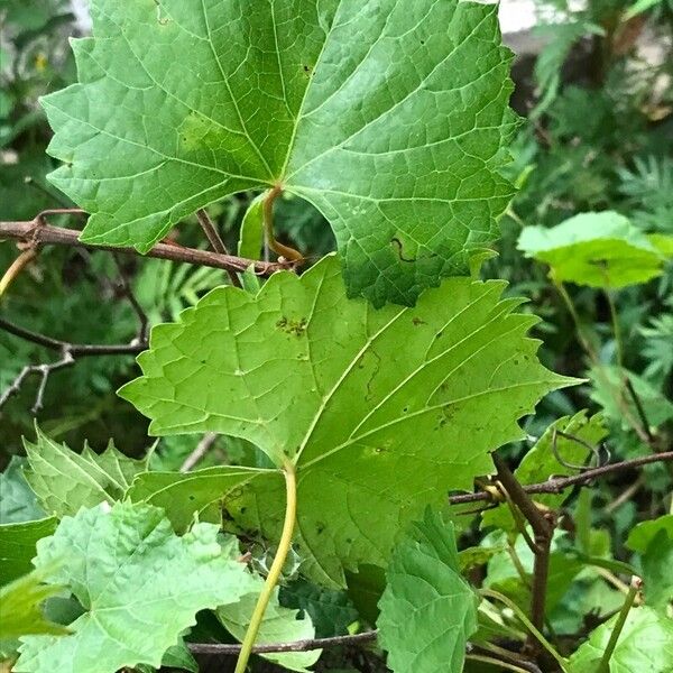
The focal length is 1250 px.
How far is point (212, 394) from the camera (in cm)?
30.8
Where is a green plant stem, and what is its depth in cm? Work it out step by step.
Location: (618, 626)
Edges: (600, 672), (637, 578)
Span in the image = sqrt((637 - 600)^2 + (672 - 578)^2) = 101 px
Actual span: about 2.6 cm
Depth = focal length * actual span / span in the image = 1250 * 2.6 / 101 = 32.2 cm
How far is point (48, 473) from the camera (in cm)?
34.6
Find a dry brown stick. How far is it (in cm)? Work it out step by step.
Location: (540, 545)
Edges: (499, 455), (537, 653)
Span in the image = sqrt((537 - 499)^2 + (653 - 455)^2) = 202 px
Actual span: about 5.7 cm
Depth = focal length * actual span / span in the image = 1250 * 5.7 / 202 = 35.3 cm
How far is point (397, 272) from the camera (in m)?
0.30
